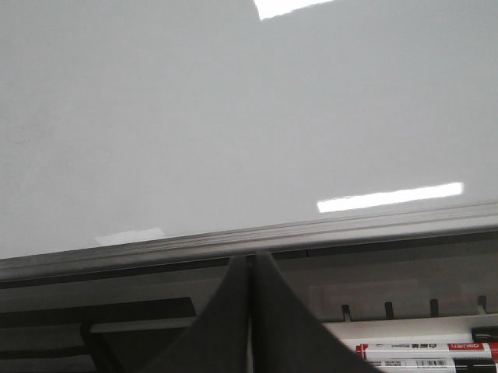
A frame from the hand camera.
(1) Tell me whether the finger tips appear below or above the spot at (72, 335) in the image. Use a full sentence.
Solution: In the image, the finger tips are above the spot at (72, 335).
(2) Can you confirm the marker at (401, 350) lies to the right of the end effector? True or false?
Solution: true
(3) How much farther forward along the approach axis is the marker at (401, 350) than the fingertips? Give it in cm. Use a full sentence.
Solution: In the gripper's forward direction, the gap from the tips to the marker at (401, 350) measures 17.1 centimeters.
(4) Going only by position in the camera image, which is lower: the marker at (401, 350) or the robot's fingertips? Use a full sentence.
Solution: In the camera image, the marker at (401, 350) appears lower than the robot's fingertips.
